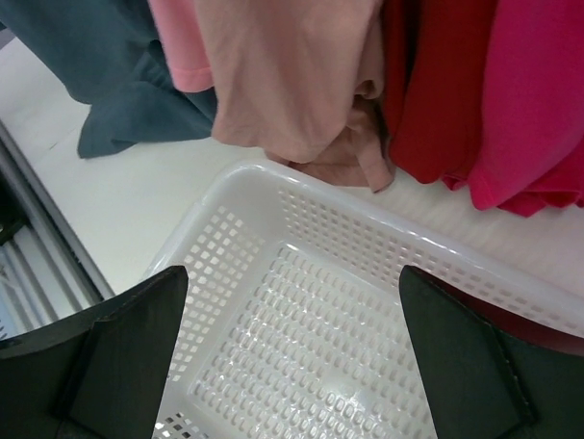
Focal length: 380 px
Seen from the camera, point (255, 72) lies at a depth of 23.8 cm.
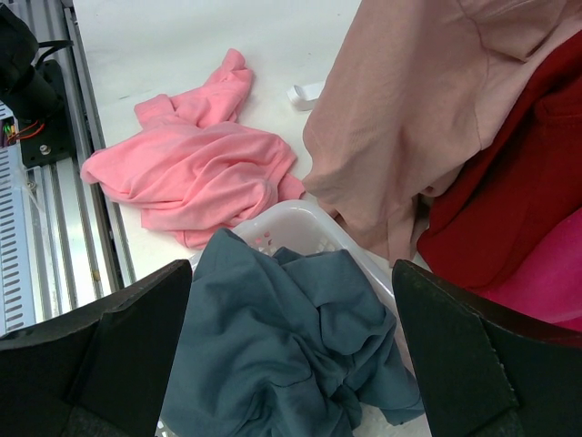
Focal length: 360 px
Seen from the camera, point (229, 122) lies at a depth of 47.1 cm.
